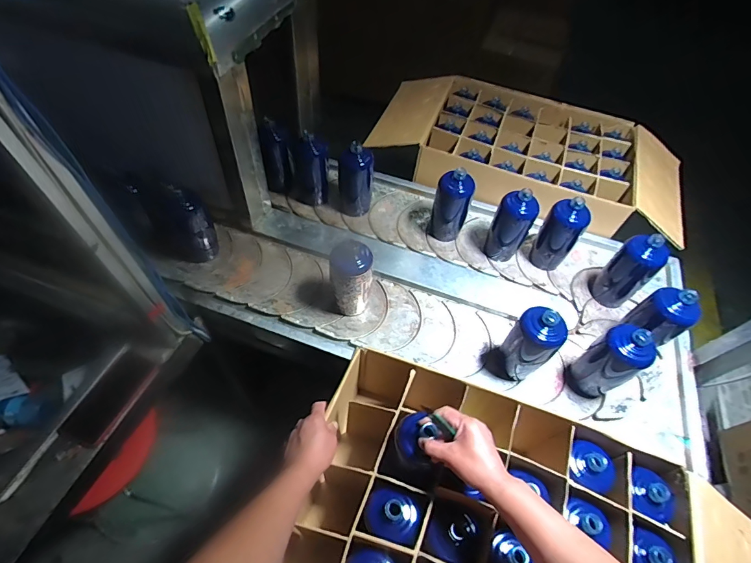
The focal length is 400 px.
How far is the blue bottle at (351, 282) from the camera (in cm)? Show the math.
Edge pixels: (351, 239), (351, 316)
True size ≈ 15.3 cm
Apparent size = 316 - 239 = 77 px
Distance = focal length * true size / apparent size = 400 * 15.3 / 77 = 79.5 cm
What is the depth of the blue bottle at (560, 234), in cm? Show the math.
Edge pixels: (583, 199), (534, 266)
True size ≈ 19.0 cm
Apparent size = sqrt((583 - 534)^2 + (266 - 199)^2) = 83 px
Distance = focal length * true size / apparent size = 400 * 19.0 / 83 = 91.6 cm
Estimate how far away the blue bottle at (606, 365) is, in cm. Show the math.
Edge pixels: (570, 388), (650, 333)
True size ≈ 17.9 cm
Apparent size = sqrt((650 - 570)^2 + (388 - 333)^2) = 97 px
Distance = focal length * true size / apparent size = 400 * 17.9 / 97 = 73.8 cm
